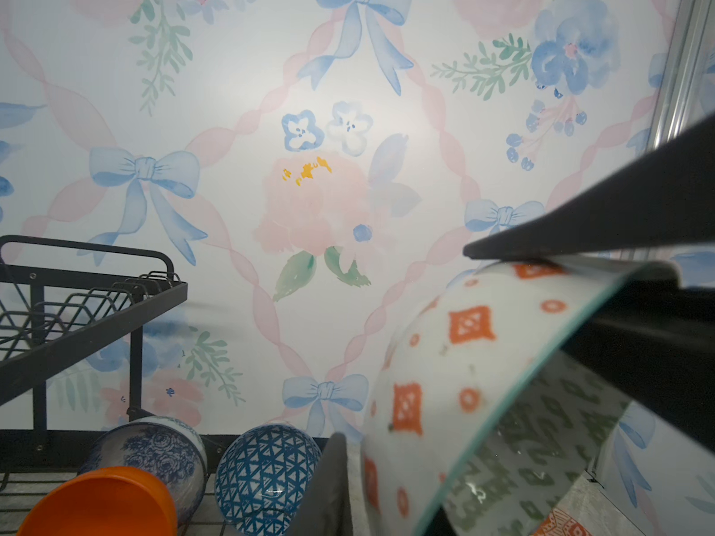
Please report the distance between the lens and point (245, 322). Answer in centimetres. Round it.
48 cm.

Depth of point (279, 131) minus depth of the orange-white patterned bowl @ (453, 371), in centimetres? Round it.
40 cm.

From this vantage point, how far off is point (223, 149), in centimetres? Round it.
45 cm.

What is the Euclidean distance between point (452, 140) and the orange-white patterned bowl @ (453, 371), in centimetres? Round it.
49 cm.

